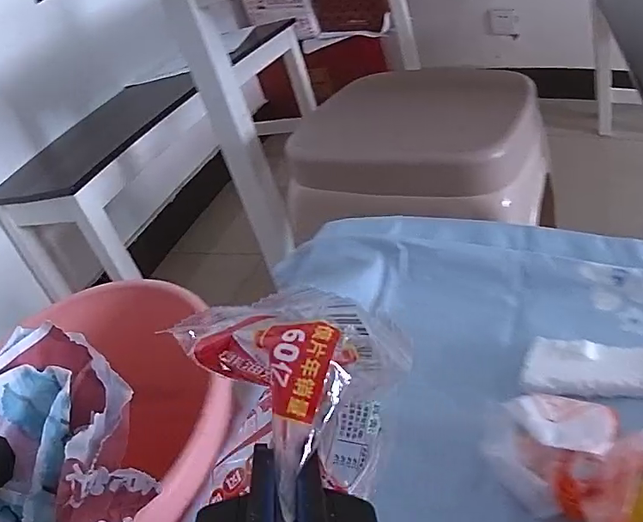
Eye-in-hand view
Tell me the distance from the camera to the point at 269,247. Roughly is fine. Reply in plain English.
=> Roughly 82 cm.
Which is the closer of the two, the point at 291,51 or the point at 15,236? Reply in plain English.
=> I'd say the point at 15,236.
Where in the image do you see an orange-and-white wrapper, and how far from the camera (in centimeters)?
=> 561,454, 19 cm
